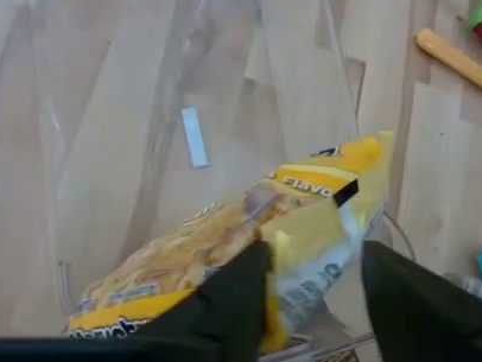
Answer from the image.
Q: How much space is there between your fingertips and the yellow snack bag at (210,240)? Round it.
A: 4 centimetres
